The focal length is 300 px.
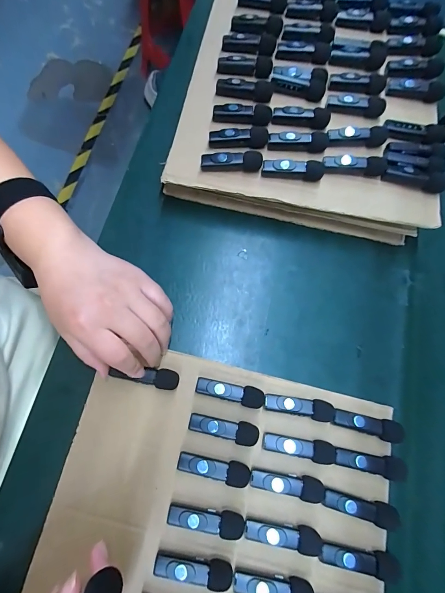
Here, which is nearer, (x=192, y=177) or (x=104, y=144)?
(x=192, y=177)

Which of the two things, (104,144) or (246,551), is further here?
(104,144)

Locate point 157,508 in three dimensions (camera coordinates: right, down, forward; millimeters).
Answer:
(-58, 188, 263)

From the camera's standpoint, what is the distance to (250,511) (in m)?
0.27

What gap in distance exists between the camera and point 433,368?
12.61 inches

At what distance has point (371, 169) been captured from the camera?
1.036 ft

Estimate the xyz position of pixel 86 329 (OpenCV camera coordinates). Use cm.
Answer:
(-10.5, 2.5, 22.9)

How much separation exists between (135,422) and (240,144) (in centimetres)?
30.9

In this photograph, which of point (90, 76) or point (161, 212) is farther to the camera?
point (90, 76)

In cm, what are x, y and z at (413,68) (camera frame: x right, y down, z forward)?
(22.8, -27.2, 35.7)

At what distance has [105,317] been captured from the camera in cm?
23.8

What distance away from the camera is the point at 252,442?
0.27 metres

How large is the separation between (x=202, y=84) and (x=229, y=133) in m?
0.09

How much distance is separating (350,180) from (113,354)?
297 mm

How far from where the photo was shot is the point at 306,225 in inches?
13.93

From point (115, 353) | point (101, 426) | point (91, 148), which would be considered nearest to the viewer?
point (115, 353)

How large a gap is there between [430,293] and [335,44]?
0.32m

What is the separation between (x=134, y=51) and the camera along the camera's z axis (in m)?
1.30

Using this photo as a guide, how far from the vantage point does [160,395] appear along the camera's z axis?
0.29m

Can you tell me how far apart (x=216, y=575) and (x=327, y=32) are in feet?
1.89

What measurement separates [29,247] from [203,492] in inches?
10.60

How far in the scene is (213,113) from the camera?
13.23 inches

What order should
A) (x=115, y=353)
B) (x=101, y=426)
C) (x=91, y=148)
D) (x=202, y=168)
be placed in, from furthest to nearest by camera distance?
(x=91, y=148)
(x=202, y=168)
(x=101, y=426)
(x=115, y=353)
